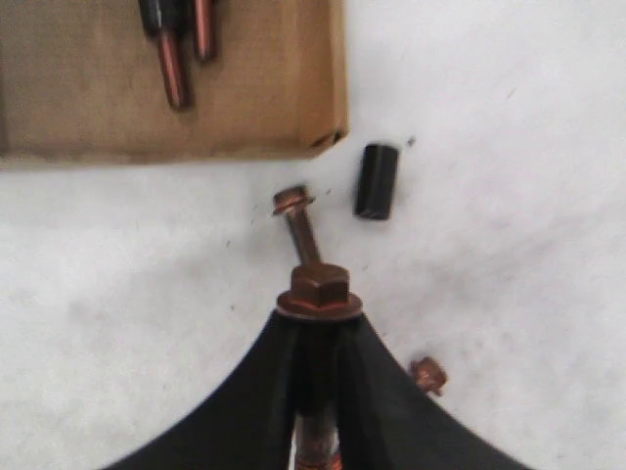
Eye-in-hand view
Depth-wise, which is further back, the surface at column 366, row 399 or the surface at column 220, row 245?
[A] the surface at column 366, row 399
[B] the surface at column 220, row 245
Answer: B
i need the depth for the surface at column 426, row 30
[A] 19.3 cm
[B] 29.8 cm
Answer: B
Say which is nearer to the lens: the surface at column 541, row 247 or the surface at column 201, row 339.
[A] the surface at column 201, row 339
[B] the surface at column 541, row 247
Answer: A
